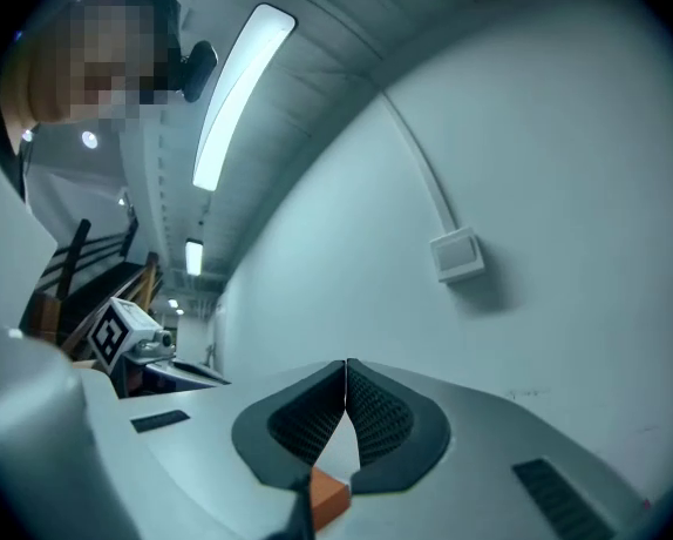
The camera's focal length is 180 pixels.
Question: Identify the one closer to the camera: the spot at [394, 305] or the spot at [308, 308].
Answer: the spot at [394, 305]

Question: Can you see whether the spot at [237, 188] or the spot at [286, 338] is farther from the camera?
Answer: the spot at [237, 188]

Question: how about the spot at [464, 322], is it farther than 60 cm from the camera
Yes or no?
Answer: no

Question: From the camera, how far is the spot at [292, 125]?
Answer: 109.0 cm

Question: What is the depth value of the spot at [432, 311]?
Answer: 34.0 cm

